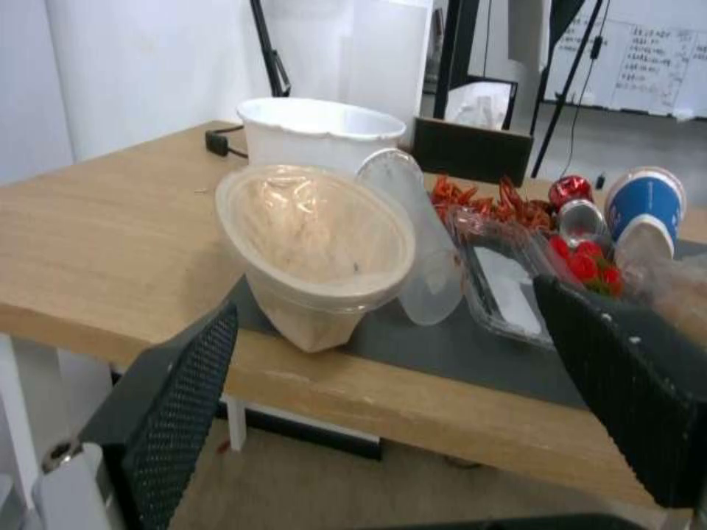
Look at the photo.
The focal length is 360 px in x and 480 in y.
(1) Estimate the camera's range to the surface at <18, 136>. [inches] Just the number.
Solution: 29.3
(2) Give an estimate of the distance between the surface at <18, 136> and the surface at <412, 358>. [inches] Just the number.
Solution: 36.7
(3) Find the depth of the surface at <43, 145>. [inches] Just the number.
Solution: 31.3
(4) Checking: how far is the surface at <104, 370> from the surface at <74, 263>? [inches] Just the number.
Solution: 38.1
(5) How much deeper does the surface at <664, 92> sit in the image than the surface at <74, 263>? [inches] Just the number.
Solution: 73.6
(6) Hey, which is nearer the camera, the surface at <104, 370> or the surface at <338, 47>?
Solution: surface at <338, 47>
